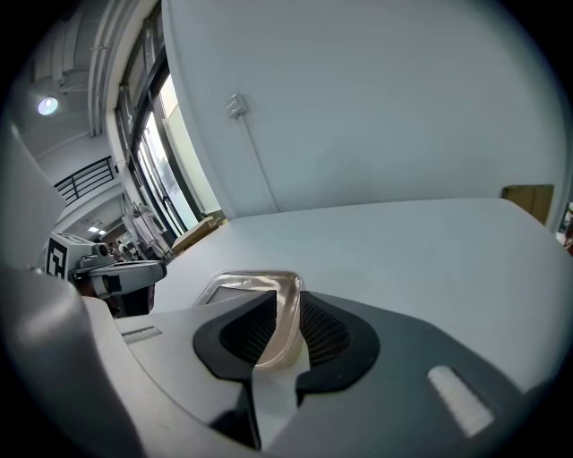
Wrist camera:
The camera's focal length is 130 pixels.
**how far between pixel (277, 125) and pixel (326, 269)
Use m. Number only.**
0.520

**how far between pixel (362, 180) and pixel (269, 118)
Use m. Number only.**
0.420

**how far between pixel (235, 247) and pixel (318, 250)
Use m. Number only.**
0.293

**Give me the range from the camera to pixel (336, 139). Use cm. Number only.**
39.6

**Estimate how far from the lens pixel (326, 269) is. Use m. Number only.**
0.238

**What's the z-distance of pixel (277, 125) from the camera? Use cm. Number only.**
44.3

